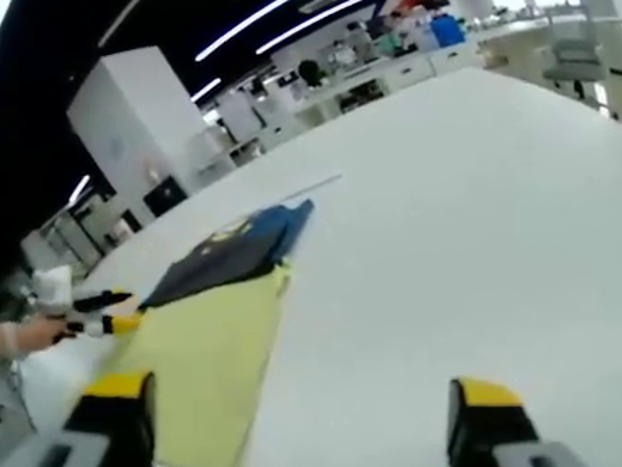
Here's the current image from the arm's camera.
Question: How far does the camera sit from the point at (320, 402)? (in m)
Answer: Looks like 0.174 metres.

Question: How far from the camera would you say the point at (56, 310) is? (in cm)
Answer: Around 32.9 centimetres.

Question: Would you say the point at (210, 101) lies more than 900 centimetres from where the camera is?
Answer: nope

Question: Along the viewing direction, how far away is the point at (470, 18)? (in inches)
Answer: About 160.3 inches.

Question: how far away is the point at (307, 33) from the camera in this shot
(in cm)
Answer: It's roughly 541.8 centimetres from the lens.

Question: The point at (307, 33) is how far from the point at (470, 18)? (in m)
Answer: About 3.517 metres apart.

